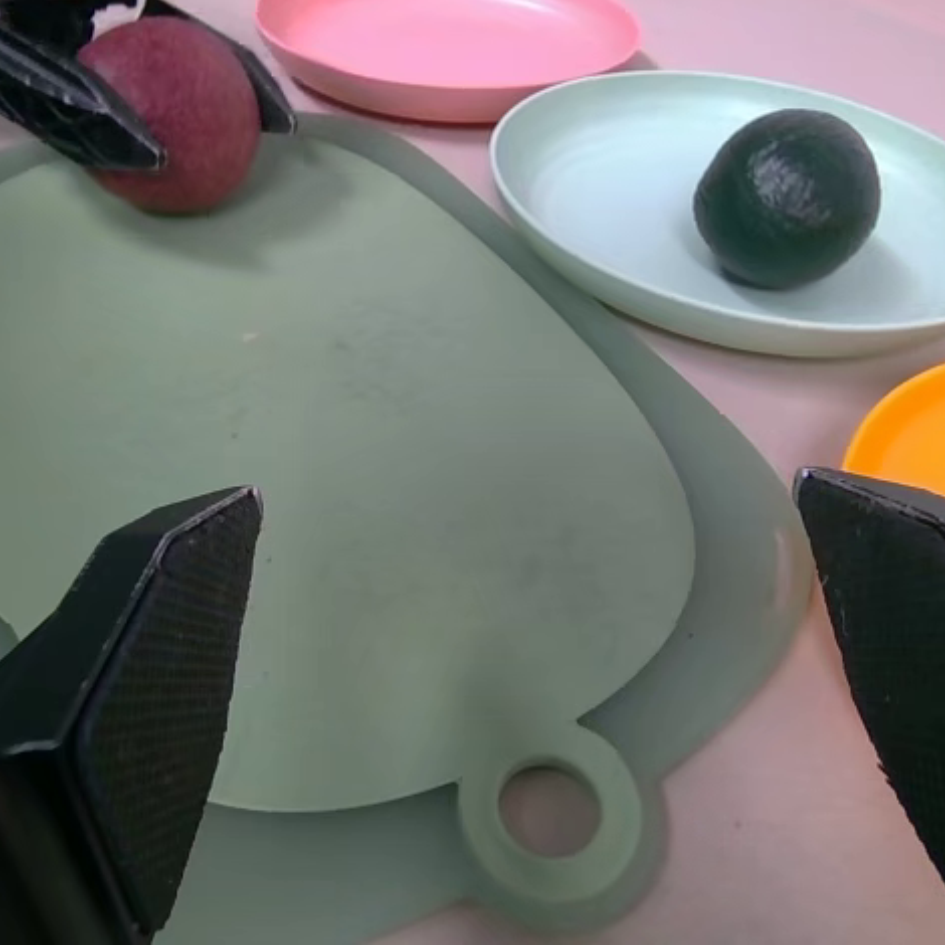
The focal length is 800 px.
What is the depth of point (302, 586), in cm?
18.0
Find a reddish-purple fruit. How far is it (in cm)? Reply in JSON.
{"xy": [185, 81], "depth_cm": 24.4}
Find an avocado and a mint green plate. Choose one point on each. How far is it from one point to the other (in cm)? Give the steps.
Avocado: at (789, 192), depth ≈ 23.4 cm
Mint green plate: at (340, 875), depth ≈ 13.7 cm
Offset across the image ≈ 19.3 cm
Depth offset = 23.4 − 13.7 = 9.7 cm
Straight-line distance = √(offset across the image² + depth offset²) = √(19.3² + 9.7²) = 21.6 cm
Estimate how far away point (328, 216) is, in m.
0.291
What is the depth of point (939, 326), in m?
0.220
